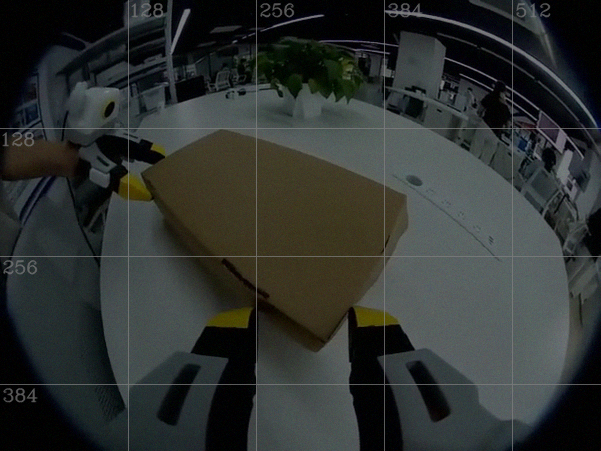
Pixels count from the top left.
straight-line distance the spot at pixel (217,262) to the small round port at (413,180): 39.7 centimetres
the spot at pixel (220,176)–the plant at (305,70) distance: 49.7 centimetres
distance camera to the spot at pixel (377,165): 39.7 centimetres
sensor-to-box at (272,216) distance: 14.6 centimetres
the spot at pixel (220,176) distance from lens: 18.4 centimetres
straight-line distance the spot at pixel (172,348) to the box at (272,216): 17.6 centimetres
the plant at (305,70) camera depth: 46.1 centimetres
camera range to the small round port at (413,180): 36.5 centimetres
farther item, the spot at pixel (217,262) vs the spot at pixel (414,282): the spot at pixel (414,282)
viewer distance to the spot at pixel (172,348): 14.2 centimetres
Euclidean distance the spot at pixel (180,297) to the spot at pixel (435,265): 32.5 centimetres
